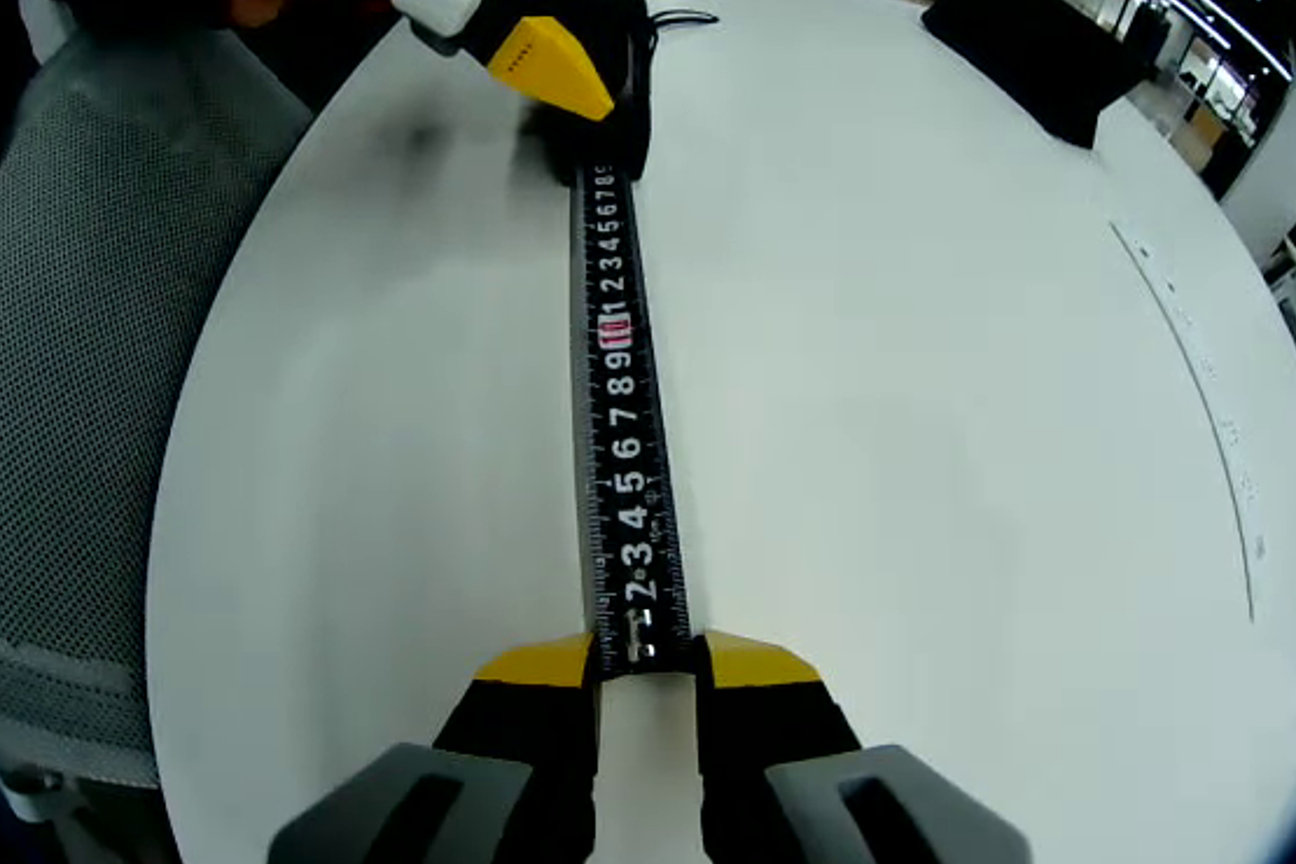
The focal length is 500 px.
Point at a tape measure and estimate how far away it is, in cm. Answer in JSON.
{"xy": [631, 547], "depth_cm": 12.5}
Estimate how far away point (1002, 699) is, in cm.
10.7
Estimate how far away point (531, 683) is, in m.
0.08
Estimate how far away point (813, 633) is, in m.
0.12
